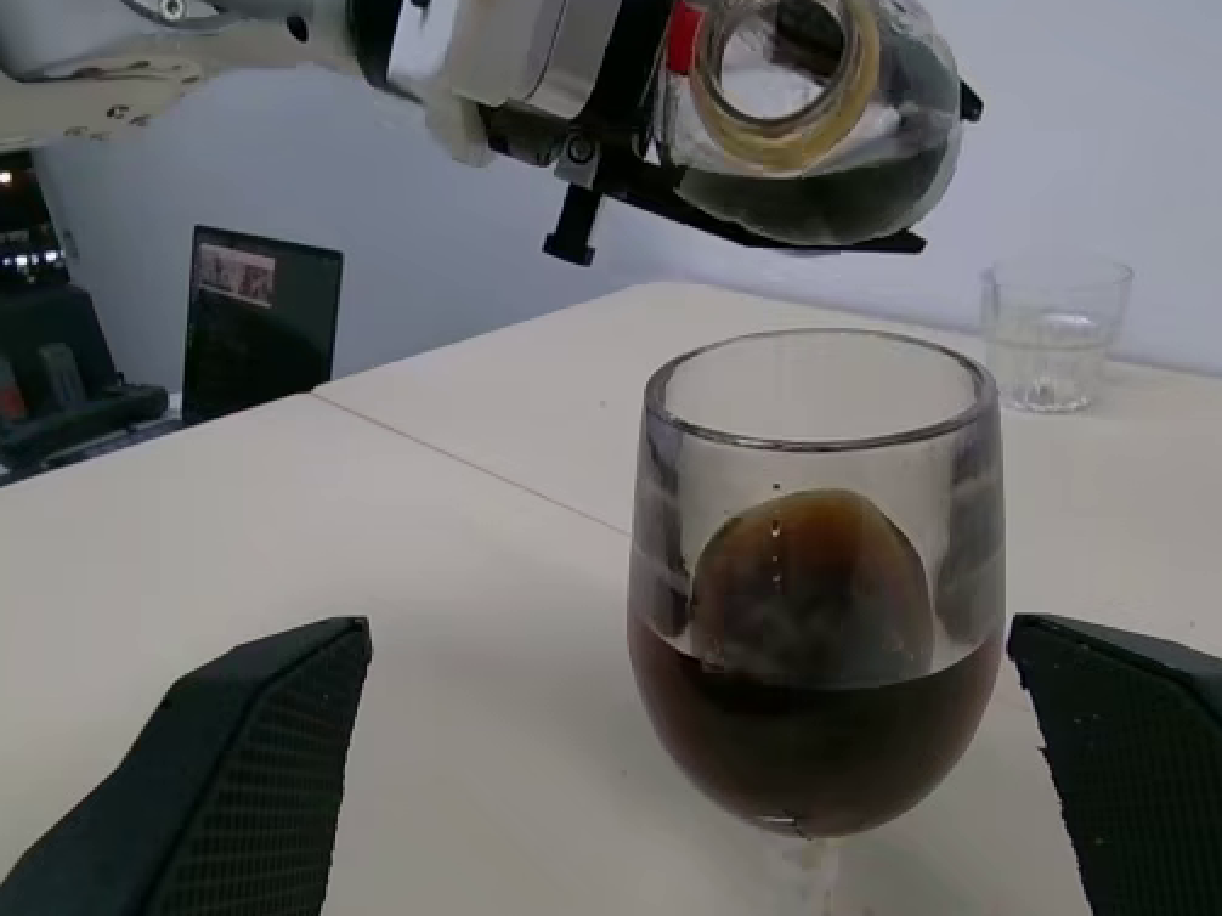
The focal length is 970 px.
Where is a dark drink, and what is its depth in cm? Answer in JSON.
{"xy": [815, 737], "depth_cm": 16.4}
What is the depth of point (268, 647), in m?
0.086
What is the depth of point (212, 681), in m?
0.077
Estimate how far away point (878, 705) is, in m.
0.162
